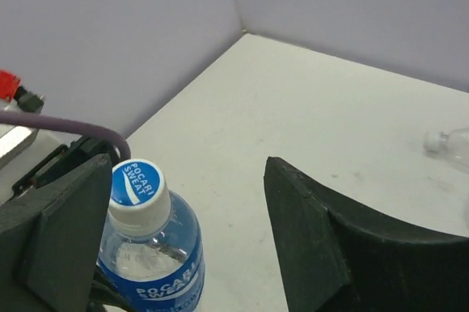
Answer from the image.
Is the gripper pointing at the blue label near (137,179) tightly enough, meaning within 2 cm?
No
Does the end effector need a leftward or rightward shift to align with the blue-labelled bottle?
left
